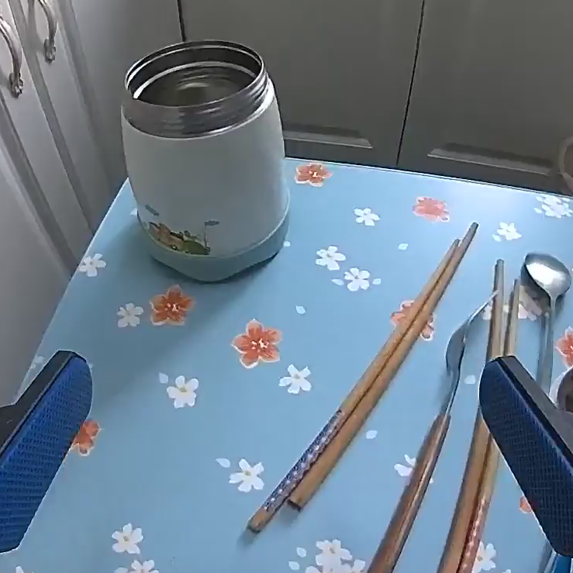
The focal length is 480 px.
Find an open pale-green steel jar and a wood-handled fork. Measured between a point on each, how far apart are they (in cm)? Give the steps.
Open pale-green steel jar: pixel (206, 160), depth ≈ 25.0 cm
Wood-handled fork: pixel (435, 440), depth ≈ 23.4 cm
Difference in the image plane ≈ 19.5 cm
Depth difference = 25.0 - 23.4 = 1.6 cm
Total distance = √(difference in the image plane² + depth difference²) = √(19.5² + 1.6²) = 19.6 cm
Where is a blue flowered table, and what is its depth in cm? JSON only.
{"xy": [214, 424], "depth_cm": 25.2}
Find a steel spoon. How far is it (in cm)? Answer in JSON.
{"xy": [547, 284], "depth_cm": 30.3}
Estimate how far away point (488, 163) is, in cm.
98.0
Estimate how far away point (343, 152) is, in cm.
104.6
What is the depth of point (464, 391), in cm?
26.1
